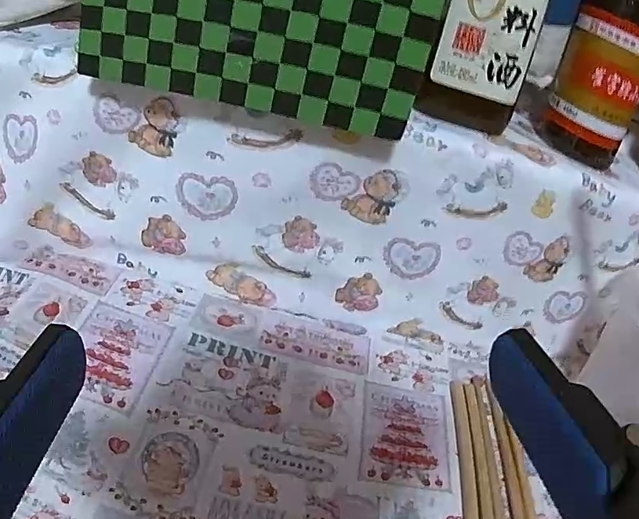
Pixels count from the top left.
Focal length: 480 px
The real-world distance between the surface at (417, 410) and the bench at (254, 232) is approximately 0.15m.
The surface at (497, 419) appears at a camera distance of 0.29m.
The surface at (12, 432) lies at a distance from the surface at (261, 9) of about 0.19m.
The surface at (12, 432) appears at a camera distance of 0.07m.
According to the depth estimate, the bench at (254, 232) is 0.29m from the camera.
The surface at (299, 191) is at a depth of 0.27m.
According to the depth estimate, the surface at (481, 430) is 0.28m from the camera.
